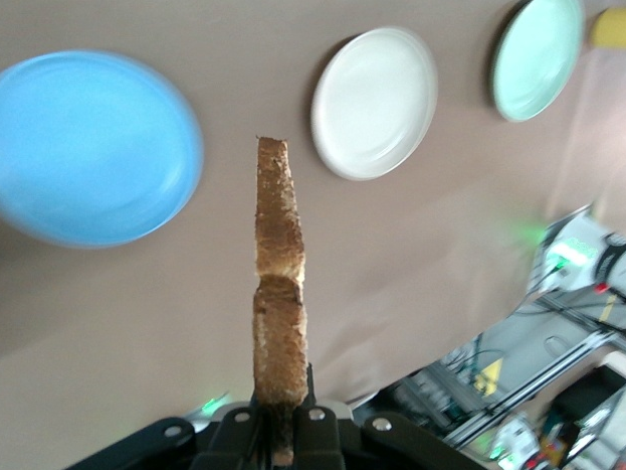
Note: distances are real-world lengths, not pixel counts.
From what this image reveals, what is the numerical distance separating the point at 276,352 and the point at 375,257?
594 mm

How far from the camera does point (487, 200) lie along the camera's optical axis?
0.792 meters

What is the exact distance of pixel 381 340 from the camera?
828 millimetres

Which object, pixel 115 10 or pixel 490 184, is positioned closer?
pixel 115 10

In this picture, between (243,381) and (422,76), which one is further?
(243,381)

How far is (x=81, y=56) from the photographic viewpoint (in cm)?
35.7

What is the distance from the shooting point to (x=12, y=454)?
1.715ft

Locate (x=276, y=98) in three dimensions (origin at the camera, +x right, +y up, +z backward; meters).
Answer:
(-0.045, 0.170, -0.485)

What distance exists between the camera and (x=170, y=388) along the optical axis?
60.7 cm

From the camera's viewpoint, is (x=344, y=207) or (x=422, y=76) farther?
(x=344, y=207)

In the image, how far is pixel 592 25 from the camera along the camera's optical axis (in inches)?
27.63

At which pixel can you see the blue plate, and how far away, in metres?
(88, 149), 0.404 metres

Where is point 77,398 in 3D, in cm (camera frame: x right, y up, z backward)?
(-32.6, -22.6, -53.3)

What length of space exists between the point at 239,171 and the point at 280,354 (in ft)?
1.347

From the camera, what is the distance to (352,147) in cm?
55.5

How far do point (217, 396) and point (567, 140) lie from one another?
0.875 metres

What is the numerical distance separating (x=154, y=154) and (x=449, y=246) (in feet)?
1.949

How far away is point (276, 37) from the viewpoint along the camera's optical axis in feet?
1.481
